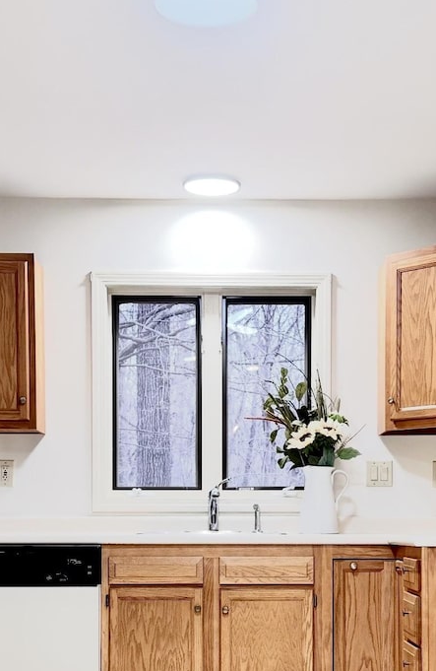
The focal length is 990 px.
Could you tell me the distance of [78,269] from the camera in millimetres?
4775

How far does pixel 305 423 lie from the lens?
460 cm

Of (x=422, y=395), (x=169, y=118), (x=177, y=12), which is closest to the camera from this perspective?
(x=177, y=12)

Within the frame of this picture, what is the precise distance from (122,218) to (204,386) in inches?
35.7

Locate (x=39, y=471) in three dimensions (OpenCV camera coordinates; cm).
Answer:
(-84, 64, 466)

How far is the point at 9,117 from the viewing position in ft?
12.0

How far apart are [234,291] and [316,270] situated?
16.1 inches

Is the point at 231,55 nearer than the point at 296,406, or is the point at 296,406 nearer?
the point at 231,55

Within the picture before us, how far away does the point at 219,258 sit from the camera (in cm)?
479

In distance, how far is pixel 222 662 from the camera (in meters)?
4.07

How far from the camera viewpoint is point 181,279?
4.75 meters

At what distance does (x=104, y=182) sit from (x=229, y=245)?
27.1 inches

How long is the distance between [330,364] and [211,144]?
4.27ft

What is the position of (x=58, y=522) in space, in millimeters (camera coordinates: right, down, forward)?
(-749, 878, 4608)

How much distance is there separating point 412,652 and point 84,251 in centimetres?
237

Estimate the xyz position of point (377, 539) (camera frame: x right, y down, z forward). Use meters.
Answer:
(0.67, 0.85, 4.12)

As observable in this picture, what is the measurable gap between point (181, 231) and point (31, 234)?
28.4 inches

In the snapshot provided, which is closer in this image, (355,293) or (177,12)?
(177,12)

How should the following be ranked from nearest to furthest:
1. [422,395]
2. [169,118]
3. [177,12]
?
1. [177,12]
2. [169,118]
3. [422,395]

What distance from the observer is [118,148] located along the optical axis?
13.3ft

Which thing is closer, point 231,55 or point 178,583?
point 231,55

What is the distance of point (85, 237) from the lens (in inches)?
189

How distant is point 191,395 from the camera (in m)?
4.85
